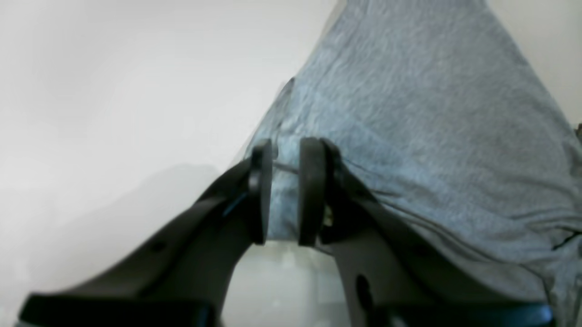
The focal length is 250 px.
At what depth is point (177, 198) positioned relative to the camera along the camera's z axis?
7.79 inches

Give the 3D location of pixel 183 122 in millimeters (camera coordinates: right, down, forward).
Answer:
(-91, -36, 201)

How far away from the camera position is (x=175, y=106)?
7.86 inches

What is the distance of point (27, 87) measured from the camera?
0.551 ft

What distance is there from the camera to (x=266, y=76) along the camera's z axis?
8.85 inches

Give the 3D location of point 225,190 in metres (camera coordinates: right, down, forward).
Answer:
(-0.025, 0.009, 0.086)

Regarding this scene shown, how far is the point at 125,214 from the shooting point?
0.19 m

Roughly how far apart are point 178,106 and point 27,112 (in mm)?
97

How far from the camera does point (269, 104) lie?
224mm

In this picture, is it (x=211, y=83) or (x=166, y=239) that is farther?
(x=211, y=83)

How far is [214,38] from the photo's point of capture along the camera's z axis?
0.21 meters

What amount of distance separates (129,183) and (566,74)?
0.60 m

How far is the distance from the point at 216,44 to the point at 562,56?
1.669 feet

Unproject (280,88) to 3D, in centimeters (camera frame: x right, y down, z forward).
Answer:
(-1.4, -7.2, 22.8)

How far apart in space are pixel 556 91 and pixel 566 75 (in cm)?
4.0

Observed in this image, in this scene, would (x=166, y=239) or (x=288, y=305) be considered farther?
(x=288, y=305)

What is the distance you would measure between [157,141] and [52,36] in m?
0.10

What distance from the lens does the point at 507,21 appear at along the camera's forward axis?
333mm

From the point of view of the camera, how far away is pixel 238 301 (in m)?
0.21

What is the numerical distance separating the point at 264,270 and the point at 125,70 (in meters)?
0.20
